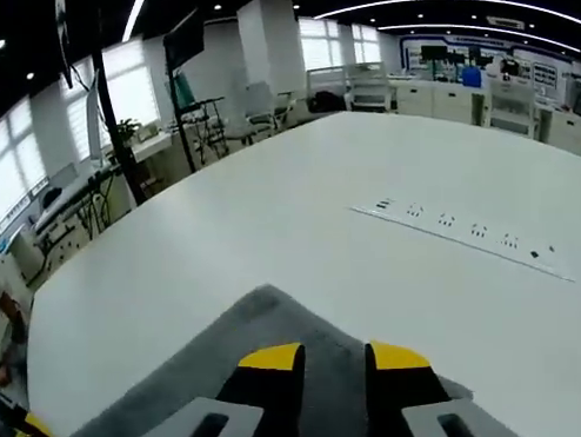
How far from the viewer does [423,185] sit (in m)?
0.33

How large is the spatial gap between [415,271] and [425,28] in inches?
290.22

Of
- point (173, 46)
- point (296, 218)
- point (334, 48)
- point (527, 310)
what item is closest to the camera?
point (527, 310)

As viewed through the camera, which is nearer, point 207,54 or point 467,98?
point 467,98

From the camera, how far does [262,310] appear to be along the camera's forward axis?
20.8cm

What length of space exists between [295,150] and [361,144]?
15.3cm

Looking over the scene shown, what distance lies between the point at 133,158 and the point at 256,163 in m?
0.46

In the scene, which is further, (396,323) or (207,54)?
(207,54)

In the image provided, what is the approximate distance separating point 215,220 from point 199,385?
24.9cm

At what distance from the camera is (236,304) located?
0.720 feet

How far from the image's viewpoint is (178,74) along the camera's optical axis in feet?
4.58

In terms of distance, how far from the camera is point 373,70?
7.288 ft

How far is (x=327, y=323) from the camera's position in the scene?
7.19 inches

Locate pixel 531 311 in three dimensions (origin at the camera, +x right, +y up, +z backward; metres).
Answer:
(0.199, -0.077, -0.124)

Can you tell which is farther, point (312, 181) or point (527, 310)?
point (312, 181)

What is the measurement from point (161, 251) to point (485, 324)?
15.46 inches

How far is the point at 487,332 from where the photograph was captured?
0.428 feet

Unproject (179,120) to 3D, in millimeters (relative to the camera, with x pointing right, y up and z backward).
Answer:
(-820, 702, -1581)

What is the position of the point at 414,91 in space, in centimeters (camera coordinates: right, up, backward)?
(119.1, 131.5, -205.6)

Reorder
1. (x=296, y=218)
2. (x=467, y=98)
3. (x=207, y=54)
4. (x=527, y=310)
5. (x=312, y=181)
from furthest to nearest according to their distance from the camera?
(x=207, y=54) > (x=467, y=98) > (x=312, y=181) > (x=296, y=218) > (x=527, y=310)

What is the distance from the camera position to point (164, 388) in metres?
0.15

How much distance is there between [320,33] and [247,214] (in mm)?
6024

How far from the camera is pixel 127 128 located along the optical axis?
2.35 m
